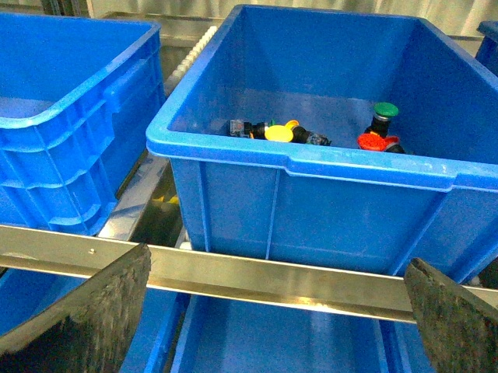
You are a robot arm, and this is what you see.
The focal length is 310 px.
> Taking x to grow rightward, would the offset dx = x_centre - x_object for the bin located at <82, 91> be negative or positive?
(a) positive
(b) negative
(a) positive
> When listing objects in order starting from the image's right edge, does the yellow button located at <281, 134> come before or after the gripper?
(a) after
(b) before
(b) before
